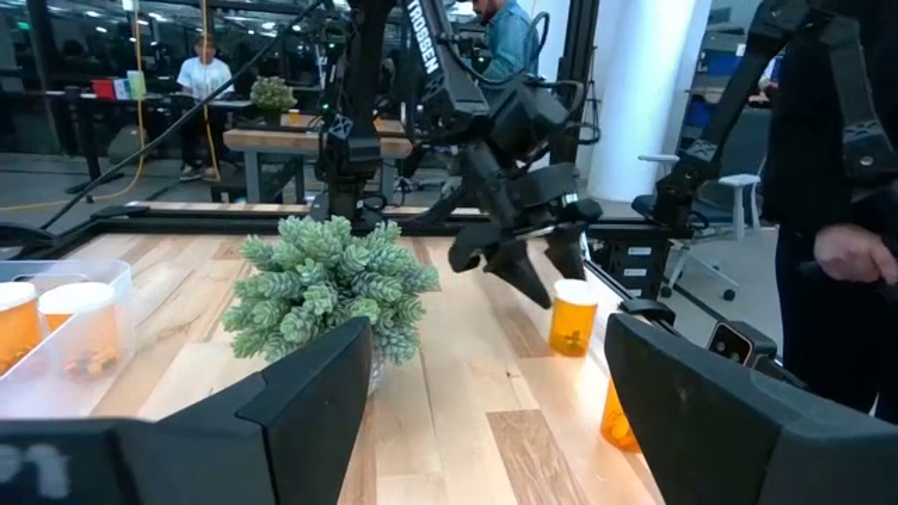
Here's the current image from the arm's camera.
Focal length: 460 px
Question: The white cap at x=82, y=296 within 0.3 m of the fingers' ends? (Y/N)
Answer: N

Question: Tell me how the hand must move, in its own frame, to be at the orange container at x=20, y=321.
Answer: left: 0.351 m / down: 0.113 m / forward: 0.217 m

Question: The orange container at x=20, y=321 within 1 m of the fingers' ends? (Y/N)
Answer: Y

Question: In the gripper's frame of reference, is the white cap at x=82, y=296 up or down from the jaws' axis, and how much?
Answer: down: 0.093 m

